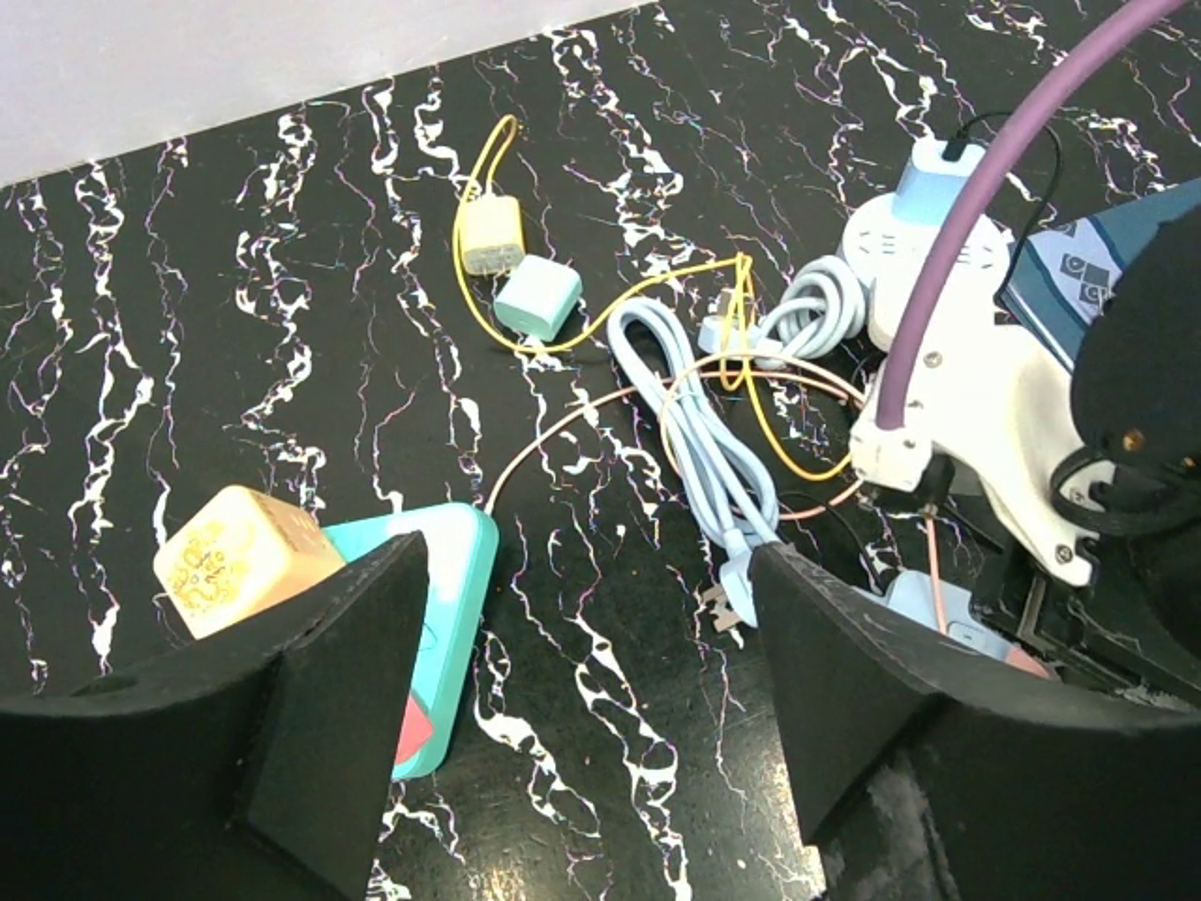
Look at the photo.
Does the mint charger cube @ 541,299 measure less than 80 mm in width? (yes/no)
Yes.
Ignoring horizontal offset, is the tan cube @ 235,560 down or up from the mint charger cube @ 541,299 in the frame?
down
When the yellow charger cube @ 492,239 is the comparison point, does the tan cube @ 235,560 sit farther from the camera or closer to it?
closer
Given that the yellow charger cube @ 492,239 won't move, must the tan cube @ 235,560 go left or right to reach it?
right
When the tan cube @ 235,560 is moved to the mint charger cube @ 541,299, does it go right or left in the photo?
right
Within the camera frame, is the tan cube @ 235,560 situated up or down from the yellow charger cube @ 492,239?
down
